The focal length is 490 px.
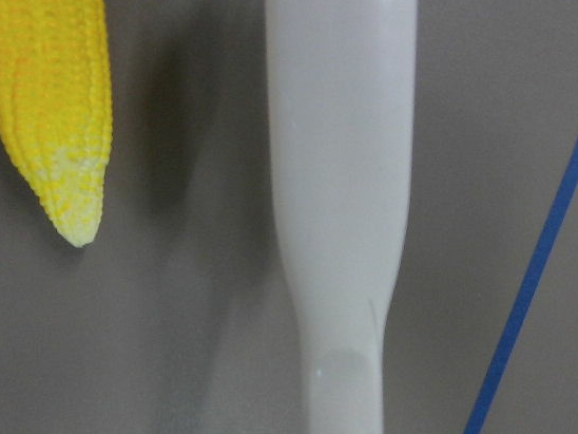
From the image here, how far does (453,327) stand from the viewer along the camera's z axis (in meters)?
0.270

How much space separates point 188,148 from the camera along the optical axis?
229 millimetres

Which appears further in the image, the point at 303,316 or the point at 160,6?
the point at 160,6

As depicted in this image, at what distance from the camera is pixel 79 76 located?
0.185 m

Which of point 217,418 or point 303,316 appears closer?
point 303,316

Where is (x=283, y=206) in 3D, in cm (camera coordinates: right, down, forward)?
(-0.2, -0.3, 13.2)

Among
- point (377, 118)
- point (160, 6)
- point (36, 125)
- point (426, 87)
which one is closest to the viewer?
point (377, 118)

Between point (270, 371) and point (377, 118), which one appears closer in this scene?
point (377, 118)

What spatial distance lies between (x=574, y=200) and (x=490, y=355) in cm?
9.9

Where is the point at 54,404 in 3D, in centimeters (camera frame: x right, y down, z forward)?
(-11.5, 9.2, 24.0)

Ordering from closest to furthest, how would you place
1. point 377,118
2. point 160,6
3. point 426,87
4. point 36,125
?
point 377,118 < point 36,125 < point 160,6 < point 426,87

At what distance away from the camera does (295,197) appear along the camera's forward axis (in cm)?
12.9

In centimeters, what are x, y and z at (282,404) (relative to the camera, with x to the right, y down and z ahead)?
(-0.4, 10.0, 26.0)

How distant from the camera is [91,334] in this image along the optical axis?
237 mm

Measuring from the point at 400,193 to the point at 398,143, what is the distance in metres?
0.014

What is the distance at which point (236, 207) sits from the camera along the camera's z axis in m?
0.237

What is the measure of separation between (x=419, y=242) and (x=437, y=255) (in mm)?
13

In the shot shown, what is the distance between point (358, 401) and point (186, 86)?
0.159m

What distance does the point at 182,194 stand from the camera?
0.232 m

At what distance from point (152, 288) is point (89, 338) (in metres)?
0.039

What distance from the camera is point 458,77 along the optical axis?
24.4 centimetres

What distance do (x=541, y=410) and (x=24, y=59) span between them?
0.323 metres

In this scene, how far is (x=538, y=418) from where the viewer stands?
0.291m
